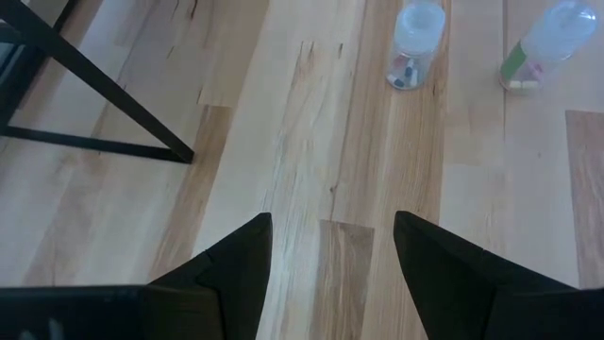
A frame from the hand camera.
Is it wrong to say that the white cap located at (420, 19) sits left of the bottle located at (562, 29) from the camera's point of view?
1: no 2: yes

1

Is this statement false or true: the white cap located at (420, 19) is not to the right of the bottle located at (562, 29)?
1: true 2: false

1

